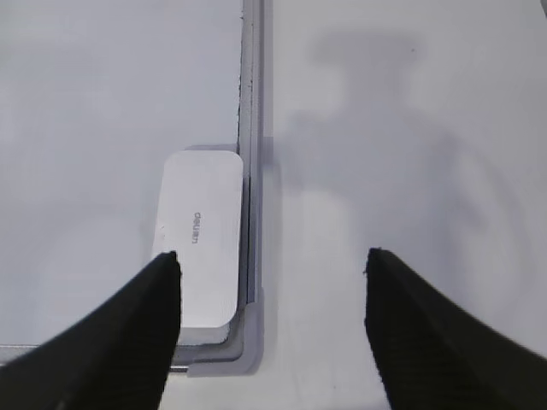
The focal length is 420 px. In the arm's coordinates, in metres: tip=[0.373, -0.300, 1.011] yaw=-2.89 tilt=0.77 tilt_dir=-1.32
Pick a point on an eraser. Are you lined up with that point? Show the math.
Eraser: at (198, 238)
Spot straight below the gripper: (265, 315)
Gap right in the picture ≈ -0.048 m
Gap up in the picture ≈ 0.051 m
Picture right, in the arm's axes = (cos(yaw), sin(yaw)) = (cos(-2.89), sin(-2.89)) = (-0.969, -0.249)
Picture up, in the arm's axes = (-sin(yaw), cos(yaw)) = (0.249, -0.969)
Move = gap right × picture right + gap up × picture up = -0.048 × (-0.969, -0.249) + 0.051 × (0.249, -0.969) = (0.059, -0.037) m
Goal = tip + move = (0.373, -0.300) + (0.059, -0.037) = (0.432, -0.337) m
Distance to move = √(0.059² + (-0.037)²) = 0.070 m
Lined up (within 0.02 m)? 0.070 ≥ 0.02, so no
